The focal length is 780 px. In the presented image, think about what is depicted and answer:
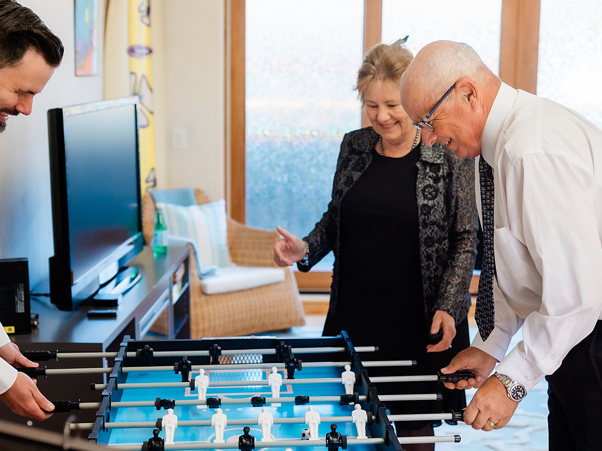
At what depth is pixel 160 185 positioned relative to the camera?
523 centimetres

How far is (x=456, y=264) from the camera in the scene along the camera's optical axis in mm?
2303

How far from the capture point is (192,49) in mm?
5184

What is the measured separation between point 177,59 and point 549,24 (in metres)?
2.50

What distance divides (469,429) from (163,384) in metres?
1.97

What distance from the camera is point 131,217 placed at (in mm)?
3615

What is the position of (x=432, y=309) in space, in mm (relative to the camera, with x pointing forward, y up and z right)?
(2319, -247, 388)

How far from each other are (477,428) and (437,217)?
881 mm

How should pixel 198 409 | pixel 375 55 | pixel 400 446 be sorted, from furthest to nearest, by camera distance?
pixel 375 55
pixel 198 409
pixel 400 446

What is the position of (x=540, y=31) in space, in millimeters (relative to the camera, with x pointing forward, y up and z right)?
(5284, 1302, 1603)

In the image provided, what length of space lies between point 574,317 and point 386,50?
3.29ft

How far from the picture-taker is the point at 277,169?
5470mm

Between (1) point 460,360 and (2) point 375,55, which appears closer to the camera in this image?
(1) point 460,360

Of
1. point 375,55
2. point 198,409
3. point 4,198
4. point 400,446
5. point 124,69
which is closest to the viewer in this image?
point 400,446

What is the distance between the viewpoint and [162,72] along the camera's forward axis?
16.9 ft

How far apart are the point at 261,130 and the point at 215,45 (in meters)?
0.66

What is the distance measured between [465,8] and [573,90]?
93cm

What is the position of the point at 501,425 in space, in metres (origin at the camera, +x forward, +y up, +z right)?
(1.60, -0.40, 0.41)

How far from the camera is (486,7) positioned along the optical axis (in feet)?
17.3

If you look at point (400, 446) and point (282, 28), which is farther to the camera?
point (282, 28)

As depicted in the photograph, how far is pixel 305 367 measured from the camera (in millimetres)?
2019

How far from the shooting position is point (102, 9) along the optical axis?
4.53 meters

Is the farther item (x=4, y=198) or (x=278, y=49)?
(x=278, y=49)
